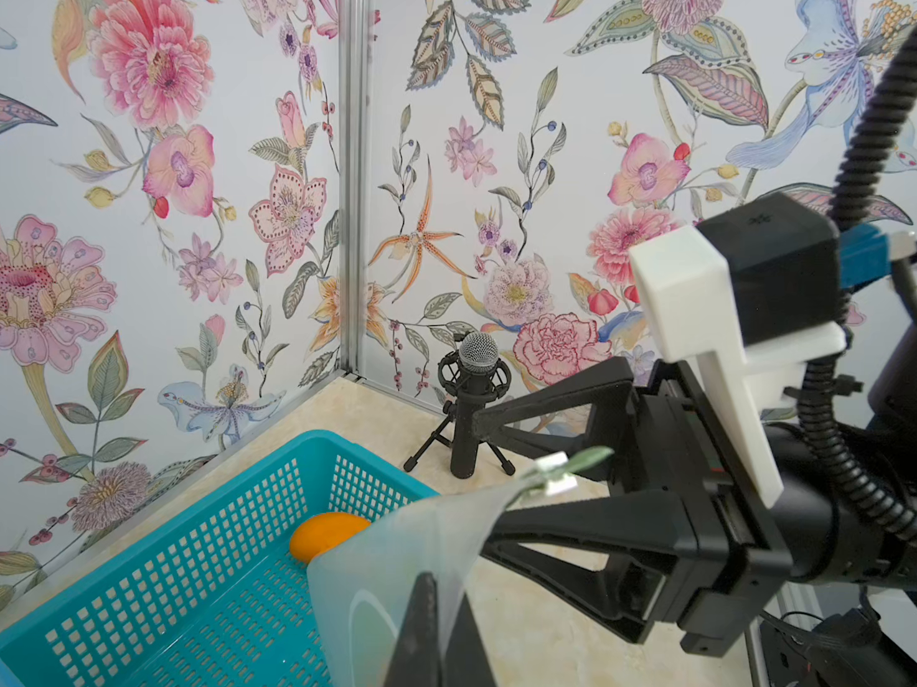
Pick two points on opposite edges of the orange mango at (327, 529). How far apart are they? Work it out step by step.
True span ≈ 7.9 cm
Endpoints: (290, 552), (352, 514)
Span in pixels = √((352 - 290)² + (552 - 514)²) = 73 px
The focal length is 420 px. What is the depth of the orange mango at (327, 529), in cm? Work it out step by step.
Depth = focal length · true span / span in pixels = 420 · 7.9 / 73 = 45.5 cm
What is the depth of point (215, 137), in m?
0.514
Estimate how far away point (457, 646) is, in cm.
7.2
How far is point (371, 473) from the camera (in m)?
0.505
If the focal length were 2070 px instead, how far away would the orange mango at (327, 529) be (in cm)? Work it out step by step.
Depth = focal length · true span / span in pixels = 2070 · 7.9 / 73 = 224.0 cm
